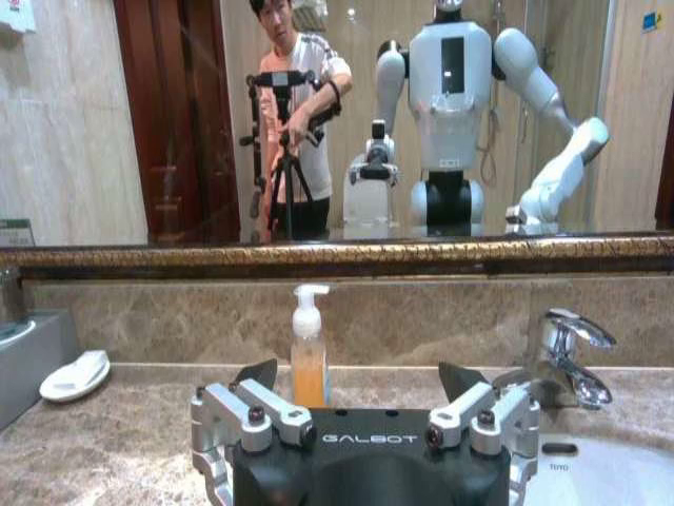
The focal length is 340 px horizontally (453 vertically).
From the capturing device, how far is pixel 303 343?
1.587 ft

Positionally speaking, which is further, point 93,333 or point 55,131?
point 55,131

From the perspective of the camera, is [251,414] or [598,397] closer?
[251,414]

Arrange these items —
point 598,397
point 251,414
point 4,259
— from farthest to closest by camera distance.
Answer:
point 4,259, point 598,397, point 251,414

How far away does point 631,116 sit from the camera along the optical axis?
1.790 meters

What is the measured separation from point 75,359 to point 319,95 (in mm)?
1047

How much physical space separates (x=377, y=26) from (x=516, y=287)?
2564 mm

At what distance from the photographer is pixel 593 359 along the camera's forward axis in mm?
555

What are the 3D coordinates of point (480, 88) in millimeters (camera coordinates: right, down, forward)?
(466, -423, 1139)

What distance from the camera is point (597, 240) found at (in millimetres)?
523

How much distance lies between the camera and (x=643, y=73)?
172.6 cm

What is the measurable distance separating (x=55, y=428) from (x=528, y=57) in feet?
4.582

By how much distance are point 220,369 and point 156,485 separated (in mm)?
208

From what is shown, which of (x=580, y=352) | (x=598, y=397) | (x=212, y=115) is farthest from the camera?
(x=212, y=115)

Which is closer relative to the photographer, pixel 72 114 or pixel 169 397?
pixel 169 397

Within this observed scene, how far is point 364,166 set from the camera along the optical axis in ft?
3.052

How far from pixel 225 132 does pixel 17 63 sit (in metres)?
1.112

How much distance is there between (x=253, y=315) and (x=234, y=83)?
1.542m

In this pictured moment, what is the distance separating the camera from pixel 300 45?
1.627m

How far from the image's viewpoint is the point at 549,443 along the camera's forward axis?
473 mm

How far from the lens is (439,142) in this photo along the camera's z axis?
116.0 cm

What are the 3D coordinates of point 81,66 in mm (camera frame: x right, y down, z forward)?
(-744, -408, 974)

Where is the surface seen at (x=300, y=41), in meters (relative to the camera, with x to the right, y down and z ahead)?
(-0.194, -0.769, 1.627)
